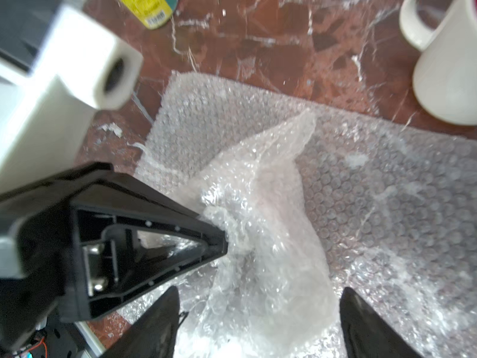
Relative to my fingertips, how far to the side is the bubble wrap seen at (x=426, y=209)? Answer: right by 5.7 inches
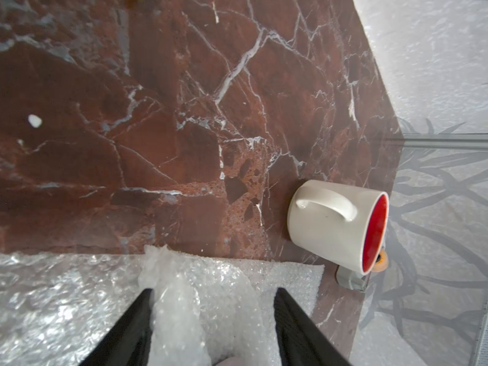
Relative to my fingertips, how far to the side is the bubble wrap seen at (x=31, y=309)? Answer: left by 3.8 inches
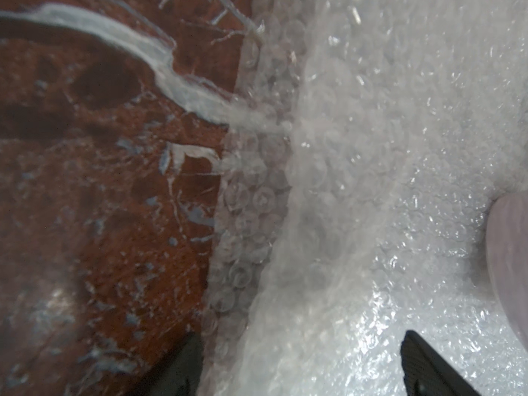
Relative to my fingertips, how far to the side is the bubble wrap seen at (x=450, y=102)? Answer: right by 3.3 inches
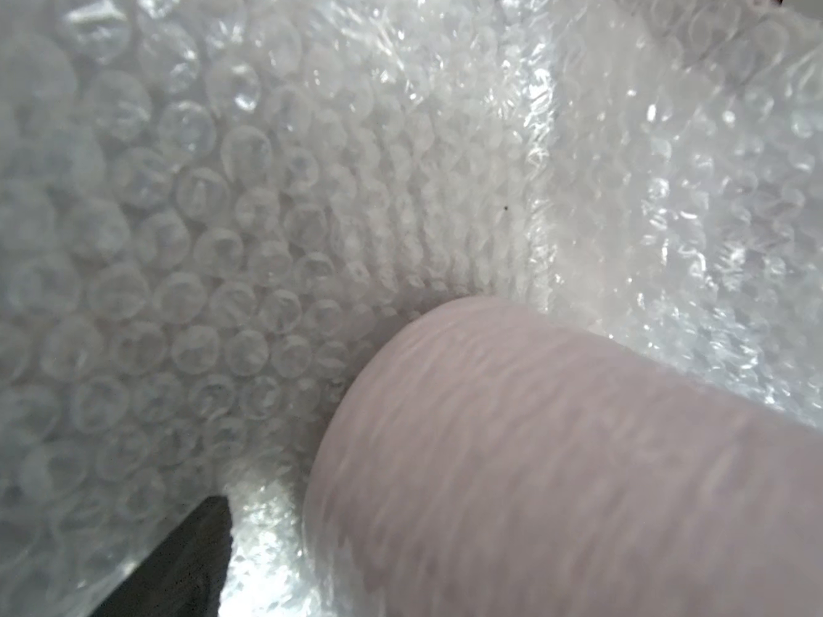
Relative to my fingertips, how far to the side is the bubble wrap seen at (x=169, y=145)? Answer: left by 1.6 inches
